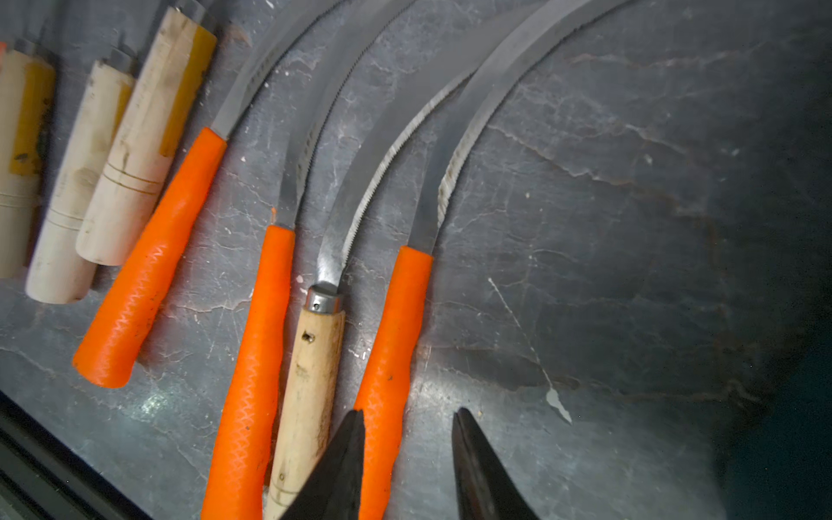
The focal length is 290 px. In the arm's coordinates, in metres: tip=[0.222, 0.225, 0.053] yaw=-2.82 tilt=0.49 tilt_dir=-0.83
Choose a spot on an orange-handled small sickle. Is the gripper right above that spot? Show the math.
Orange-handled small sickle: pixel (385, 383)
Where the gripper would land: (430, 371)
Gap right in the picture ≈ -0.018 m
Gap up in the picture ≈ -0.001 m
Picture right, in the arm's axes = (cos(yaw), sin(yaw)) = (cos(-2.82), sin(-2.82)) = (-0.949, -0.316)
Picture up, in the arm's axes = (-sin(yaw), cos(yaw)) = (0.316, -0.949)
Move = gap right · picture right + gap up · picture up = -0.018 · (-0.949, -0.316) + (-0.001) · (0.316, -0.949) = (0.017, 0.007) m
Target = tip + move = (0.222, 0.225) + (0.017, 0.007) = (0.239, 0.232) m
Distance to move = √(0.017² + 0.007²) = 0.018 m
Lined up (within 0.02 m)? 0.018 < 0.02, so yes
